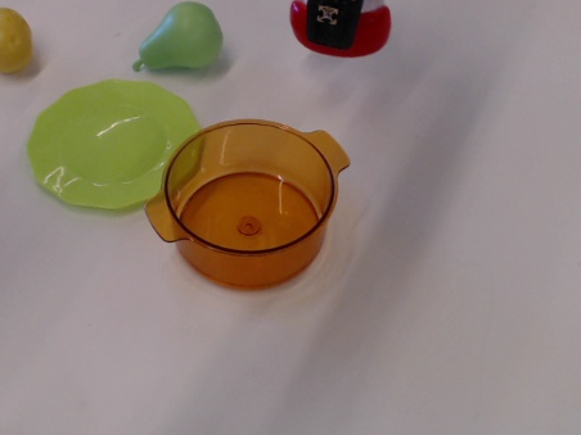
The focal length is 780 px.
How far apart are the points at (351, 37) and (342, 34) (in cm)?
0.8
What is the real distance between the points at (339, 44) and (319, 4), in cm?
4.7
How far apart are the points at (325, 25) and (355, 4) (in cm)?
2.9
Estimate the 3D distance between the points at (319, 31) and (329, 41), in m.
0.009
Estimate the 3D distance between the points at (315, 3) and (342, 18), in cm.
1.7
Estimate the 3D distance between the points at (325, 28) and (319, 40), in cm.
0.9
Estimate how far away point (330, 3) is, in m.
0.397
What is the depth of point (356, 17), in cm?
41.5
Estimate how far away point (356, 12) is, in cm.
41.2
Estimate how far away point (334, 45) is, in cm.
44.2
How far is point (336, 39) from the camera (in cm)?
43.8
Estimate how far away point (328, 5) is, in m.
0.398
